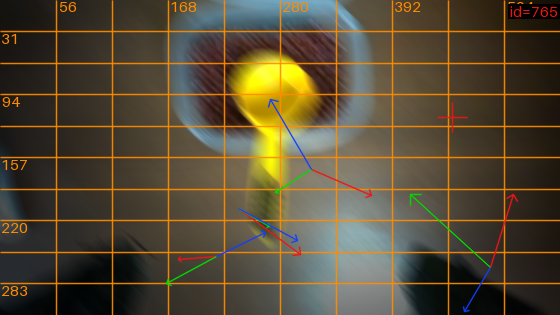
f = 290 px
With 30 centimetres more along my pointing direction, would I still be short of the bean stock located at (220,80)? No.
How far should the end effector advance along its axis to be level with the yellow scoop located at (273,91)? 17.8 centimetres.
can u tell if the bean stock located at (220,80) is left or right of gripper Left.
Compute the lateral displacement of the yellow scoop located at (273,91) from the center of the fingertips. Left: 0.5 centimetres.
